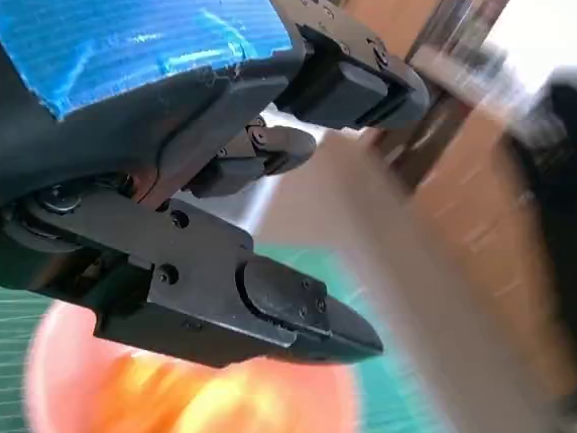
> I'd like to know the distance between the blurred bowl @ (55, 389) and the point at (138, 372). (Unit: m)
0.08 m
> What distance separates the point at (553, 28) from the point at (463, 1)? (Unit: m)
0.60 m
> Please report the distance between the lens and the blurred bowl @ (55, 389). (Unit: m)
0.20 m
> Is the point at (147, 364) nearer than 0.2 m to the camera or not?
no
> Not the pixel distance, the real one: how far is the point at (416, 35) from the point at (557, 14)? (Unit: m)
0.86 m
> is the point at (416, 35) further away than 6.4 m from cam
no
